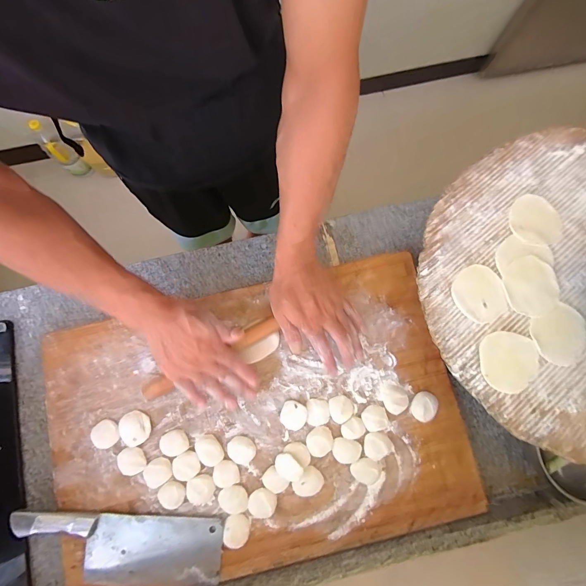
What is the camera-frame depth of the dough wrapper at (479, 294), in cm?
41.5
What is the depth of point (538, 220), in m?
0.432
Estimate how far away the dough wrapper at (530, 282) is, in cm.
40.6
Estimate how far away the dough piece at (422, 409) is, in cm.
48.1
